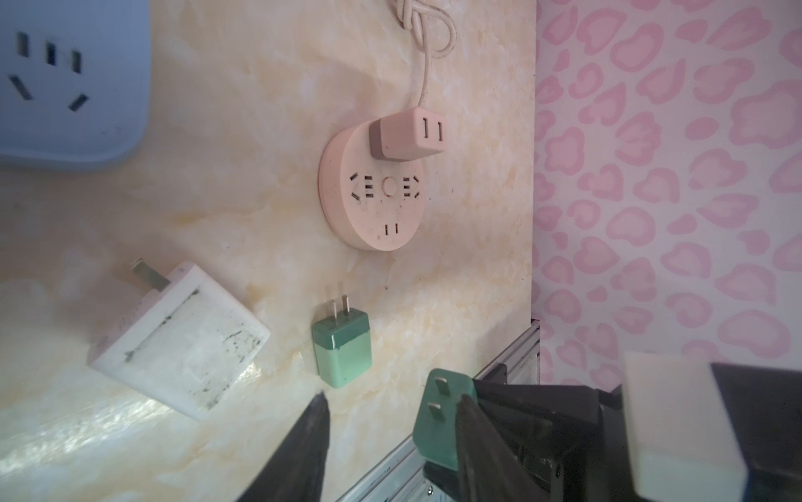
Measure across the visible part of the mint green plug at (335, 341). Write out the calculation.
Physical span: about 4.4 cm
Edge pixels: (314, 345), (370, 337)
Span in the image = sqrt((370 - 314)^2 + (345 - 337)^2) = 57 px
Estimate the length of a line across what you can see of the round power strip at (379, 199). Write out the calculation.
Physical span: about 10.0 cm
Edge pixels: (323, 154), (416, 229)
Span in the image = sqrt((416 - 323)^2 + (229 - 154)^2) = 119 px
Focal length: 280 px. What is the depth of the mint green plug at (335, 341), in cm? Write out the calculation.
Distance = focal length * physical span / span in the image = 280 * 4.4 / 57 = 21.6 cm
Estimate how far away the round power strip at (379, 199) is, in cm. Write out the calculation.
Distance = focal length * physical span / span in the image = 280 * 10.0 / 119 = 23.5 cm
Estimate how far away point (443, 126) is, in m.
0.208
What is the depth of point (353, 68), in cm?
23.7
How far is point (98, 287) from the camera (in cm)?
13.5
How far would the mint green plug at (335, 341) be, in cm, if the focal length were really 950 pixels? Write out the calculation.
Distance = focal length * physical span / span in the image = 950 * 4.4 / 57 = 73.3 cm
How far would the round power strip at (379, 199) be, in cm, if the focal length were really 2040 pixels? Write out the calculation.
Distance = focal length * physical span / span in the image = 2040 * 10.0 / 119 = 171.4 cm
